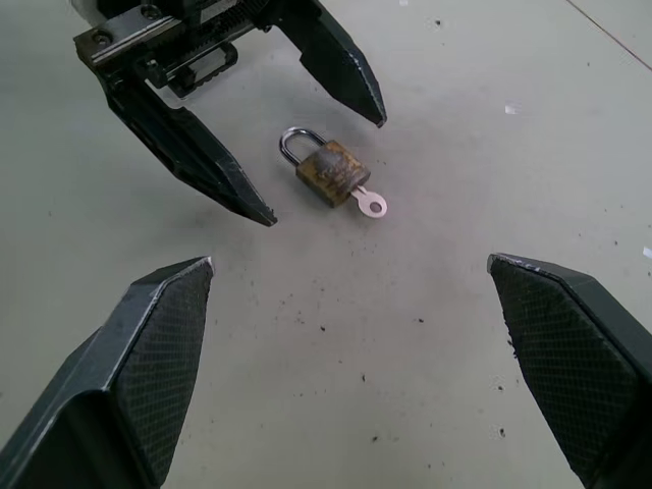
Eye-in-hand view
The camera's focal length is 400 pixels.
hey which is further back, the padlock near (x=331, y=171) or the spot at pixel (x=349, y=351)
The padlock near (x=331, y=171).
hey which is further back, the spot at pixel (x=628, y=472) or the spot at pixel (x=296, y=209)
The spot at pixel (x=296, y=209).
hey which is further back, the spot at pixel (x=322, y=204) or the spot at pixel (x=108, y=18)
The spot at pixel (x=322, y=204).
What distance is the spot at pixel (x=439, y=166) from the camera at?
19.4 centimetres.
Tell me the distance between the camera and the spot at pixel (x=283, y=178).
18.5 centimetres.
